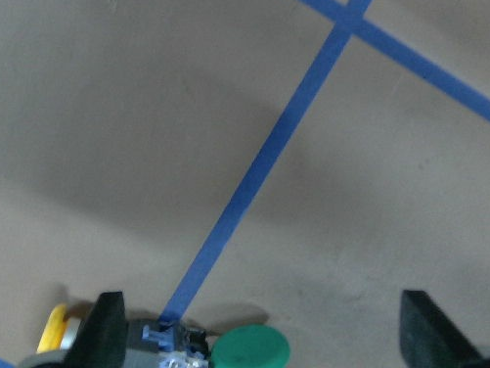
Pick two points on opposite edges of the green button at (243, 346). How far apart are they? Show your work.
True size ≈ 3.5 cm
Endpoints: (213, 346), (289, 346)
Size in pixels = 289 - 213 = 76 px
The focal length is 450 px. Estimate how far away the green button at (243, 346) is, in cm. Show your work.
Depth = focal length * true size / size in pixels = 450 * 3.5 / 76 = 20.7 cm
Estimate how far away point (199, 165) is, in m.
0.223
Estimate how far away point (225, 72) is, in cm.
22.0
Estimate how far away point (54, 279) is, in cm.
22.3
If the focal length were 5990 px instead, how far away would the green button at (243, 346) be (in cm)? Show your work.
Depth = focal length * true size / size in pixels = 5990 * 3.5 / 76 = 275.9 cm
